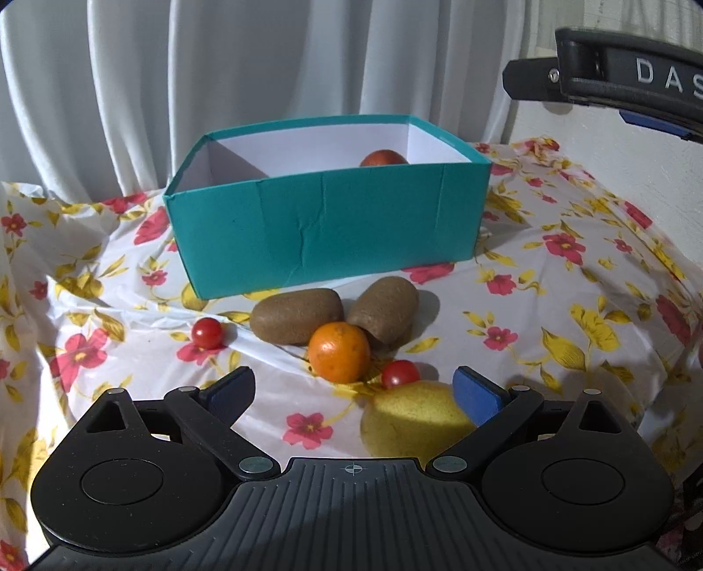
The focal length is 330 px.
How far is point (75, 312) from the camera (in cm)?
24.5
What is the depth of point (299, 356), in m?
0.24
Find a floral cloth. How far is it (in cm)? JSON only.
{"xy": [572, 296], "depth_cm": 29.2}
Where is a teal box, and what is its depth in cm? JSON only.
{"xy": [269, 205], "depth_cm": 24.2}
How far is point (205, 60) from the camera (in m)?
0.37
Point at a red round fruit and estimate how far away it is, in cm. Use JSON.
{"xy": [396, 373], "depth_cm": 21.1}
